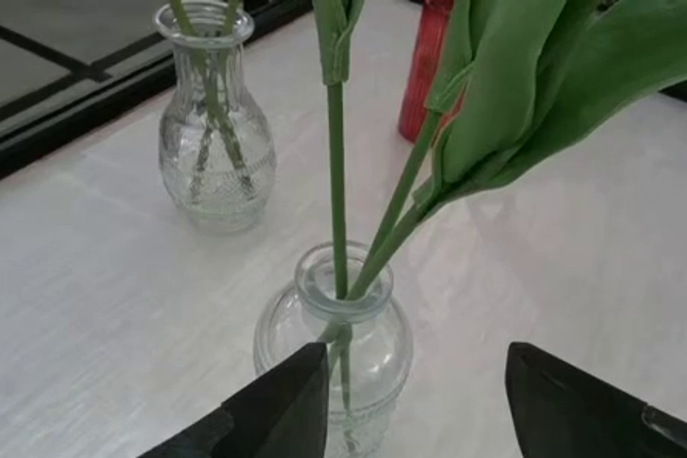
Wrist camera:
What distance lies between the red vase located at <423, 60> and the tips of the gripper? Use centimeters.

35.2 cm away.

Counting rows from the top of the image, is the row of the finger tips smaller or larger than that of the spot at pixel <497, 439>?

The row number is smaller for the finger tips.

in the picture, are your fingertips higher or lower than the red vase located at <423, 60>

In the picture, the fingertips appear lower than the red vase located at <423, 60>.

